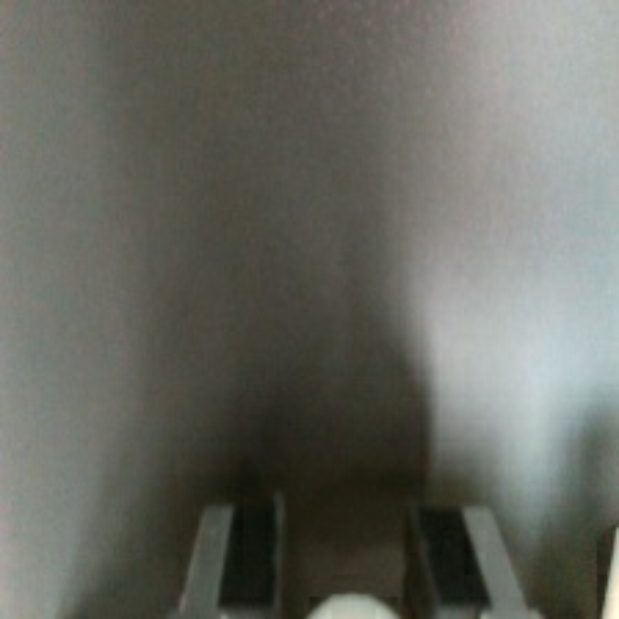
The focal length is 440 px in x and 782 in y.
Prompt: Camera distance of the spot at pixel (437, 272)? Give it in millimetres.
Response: 80 mm

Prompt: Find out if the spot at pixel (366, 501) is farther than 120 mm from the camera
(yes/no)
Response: No

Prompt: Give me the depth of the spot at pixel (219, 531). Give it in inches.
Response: 2.8 in

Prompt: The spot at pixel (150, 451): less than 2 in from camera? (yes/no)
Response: No

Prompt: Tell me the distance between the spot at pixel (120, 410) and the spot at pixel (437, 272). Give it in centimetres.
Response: 6.1 cm

